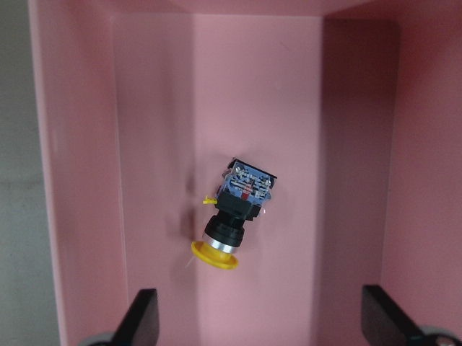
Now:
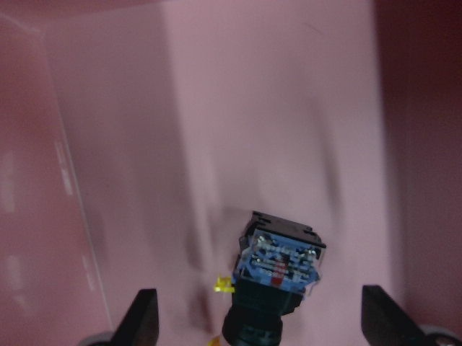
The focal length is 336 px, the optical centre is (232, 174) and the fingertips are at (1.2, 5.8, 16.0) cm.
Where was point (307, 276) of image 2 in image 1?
[264, 195]
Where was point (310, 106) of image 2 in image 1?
[276, 94]
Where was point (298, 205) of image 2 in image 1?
[263, 157]
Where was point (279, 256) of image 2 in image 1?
[248, 180]
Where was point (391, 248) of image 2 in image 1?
[318, 194]
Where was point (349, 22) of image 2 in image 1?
[306, 47]
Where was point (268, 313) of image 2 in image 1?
[237, 218]
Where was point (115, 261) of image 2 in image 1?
[136, 180]
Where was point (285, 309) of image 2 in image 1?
[248, 215]
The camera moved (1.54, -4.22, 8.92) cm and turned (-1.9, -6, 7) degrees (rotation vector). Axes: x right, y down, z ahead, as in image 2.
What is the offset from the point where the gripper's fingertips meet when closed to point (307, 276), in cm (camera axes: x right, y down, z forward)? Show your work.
Match in image 1: (264, 195)
Lens distortion: small
Corrected for the turn = (264, 195) rotated by (1.9, 6, -7) degrees = (302, 178)
Shift in y = 178 − 276 = -98 px
Pixels from centre = 178 − 174 = 4 px
Depth = (focal length × move down − pixels from centre × move ahead) ÷ shift = (336 × (-4.22) − 4 × 8.92) ÷ (-98) = (-1417.92 − 35.68) ÷ (-98) = -1453.6 ÷ (-98) = 14.8 cm
Right of the camera = (x − centre x) × depth ÷ focal length = (307 − 232) × 14.8 ÷ 336 = 3.3 cm
Down from the camera = (y − centre y) × depth ÷ focal length = (276 − 174) × 14.8 ÷ 336 = 4.5 cm
From the fingertips = (right, down, depth) − fingertips = (3.3, 4.5, 14.8) − (1.2, 5.8, 16.0) = (2.1, -1.3, -1.2) cm
Would closing now pinch that exact spot? maybe
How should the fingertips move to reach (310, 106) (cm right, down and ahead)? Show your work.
Match in image 1: (276, 94)
Lens distortion: small
Corrected for the turn = (276, 94) rotated by (1.9, 6, -7) degrees = (302, 73)
Shift in y = 73 − 106 = -33 px
Pixels from centre = 73 − 174 = -101 px
Depth = (focal length × move down − pixels from centre × move ahead) ÷ shift = (336 × (-4.22) − (-101) × 8.92) ÷ (-33) = (-1417.92 − (-900.92)) ÷ (-33) = -517 ÷ (-33) = 15.7 cm
Right of the camera = (x − centre x) × depth ÷ focal length = (310 − 232) × 15.7 ÷ 336 = 3.6 cm
Down from the camera = (y − centre y) × depth ÷ focal length = (106 − 174) × 15.7 ÷ 336 = -3.2 cm
From the fingertips = (right, down, depth) − fingertips = (3.6, -3.2, 15.7) − (1.2, 5.8, 16.0) = (2.4, -9.0, -0.3) cm
Would closing now pinch that exact spot? no
